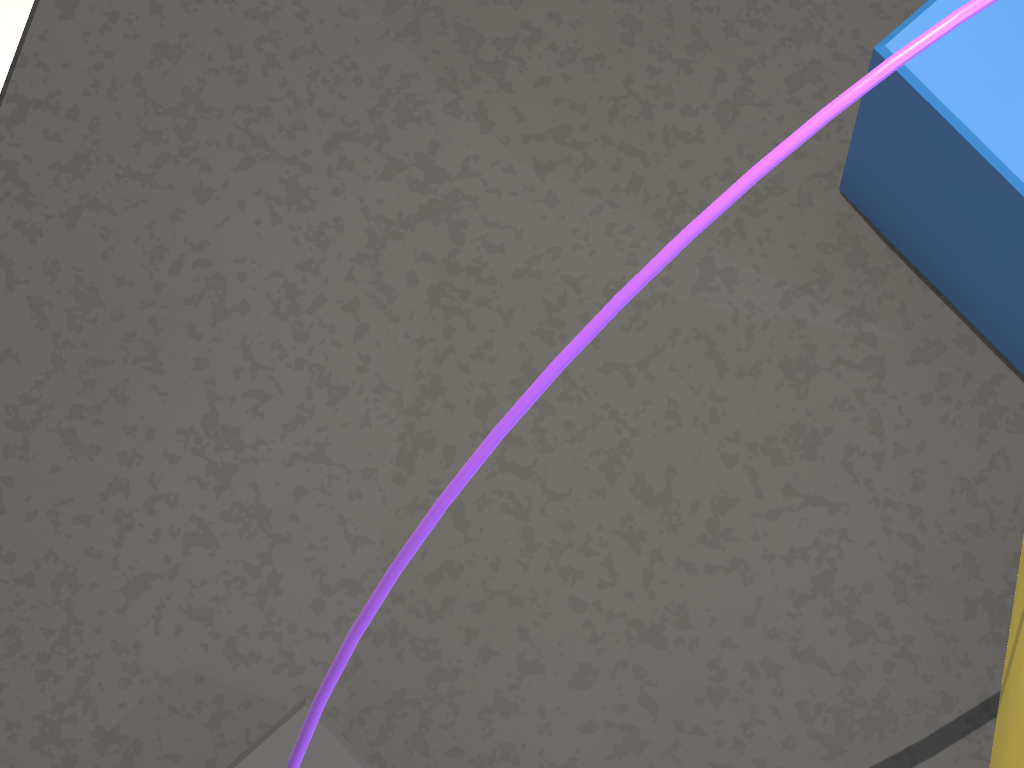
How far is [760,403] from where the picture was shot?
3.555 feet

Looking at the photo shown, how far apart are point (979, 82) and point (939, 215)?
6.4cm

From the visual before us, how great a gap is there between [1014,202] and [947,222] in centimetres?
5.4

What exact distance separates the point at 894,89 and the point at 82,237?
249 mm

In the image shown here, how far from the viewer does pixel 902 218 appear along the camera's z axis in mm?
1074

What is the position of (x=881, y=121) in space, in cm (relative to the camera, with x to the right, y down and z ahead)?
(10.1, -7.2, 103.1)

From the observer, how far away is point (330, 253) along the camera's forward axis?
109.7 cm

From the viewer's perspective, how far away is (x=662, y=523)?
1073 millimetres

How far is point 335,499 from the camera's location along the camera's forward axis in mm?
1075

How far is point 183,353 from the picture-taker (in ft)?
3.569

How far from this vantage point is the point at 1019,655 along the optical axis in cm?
102.1

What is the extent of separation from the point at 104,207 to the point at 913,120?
24.6 centimetres

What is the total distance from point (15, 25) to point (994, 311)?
2.690 feet

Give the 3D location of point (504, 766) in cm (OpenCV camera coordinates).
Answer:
(-0.2, 10.7, 105.2)

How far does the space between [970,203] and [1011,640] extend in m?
0.126

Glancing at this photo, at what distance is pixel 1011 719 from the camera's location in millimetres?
1012

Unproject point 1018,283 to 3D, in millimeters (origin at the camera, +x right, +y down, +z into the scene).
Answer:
(139, -28, 1034)

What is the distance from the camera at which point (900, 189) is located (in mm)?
1058
